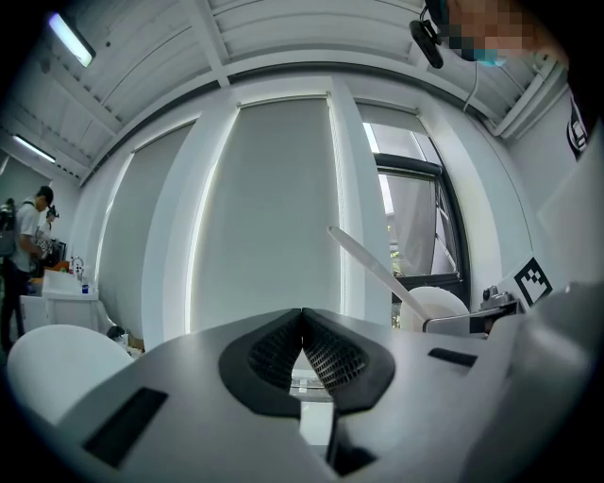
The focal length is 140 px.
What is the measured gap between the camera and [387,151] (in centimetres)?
102.4

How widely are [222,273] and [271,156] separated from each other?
28.81 inches

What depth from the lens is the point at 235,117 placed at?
0.934 m

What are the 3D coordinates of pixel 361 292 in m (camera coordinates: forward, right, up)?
(0.401, 0.184, -0.162)

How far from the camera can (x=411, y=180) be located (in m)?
1.072

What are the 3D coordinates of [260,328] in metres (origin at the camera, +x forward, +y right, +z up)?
(0.078, -0.026, -0.055)

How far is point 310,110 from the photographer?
882mm

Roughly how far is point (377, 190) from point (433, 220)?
41.27 inches

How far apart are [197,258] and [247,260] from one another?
318mm

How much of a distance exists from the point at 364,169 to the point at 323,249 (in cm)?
38.4

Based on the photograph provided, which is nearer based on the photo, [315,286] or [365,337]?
[365,337]

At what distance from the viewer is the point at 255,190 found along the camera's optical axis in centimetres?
74.5

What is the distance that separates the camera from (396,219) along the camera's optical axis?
1047 millimetres

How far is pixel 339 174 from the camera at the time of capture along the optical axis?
72.3 centimetres

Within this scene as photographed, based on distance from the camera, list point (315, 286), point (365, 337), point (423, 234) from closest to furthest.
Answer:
point (365, 337) → point (315, 286) → point (423, 234)

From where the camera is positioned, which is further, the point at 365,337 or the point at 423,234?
the point at 423,234

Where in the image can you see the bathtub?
(57, 358)

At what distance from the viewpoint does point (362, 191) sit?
0.475 metres
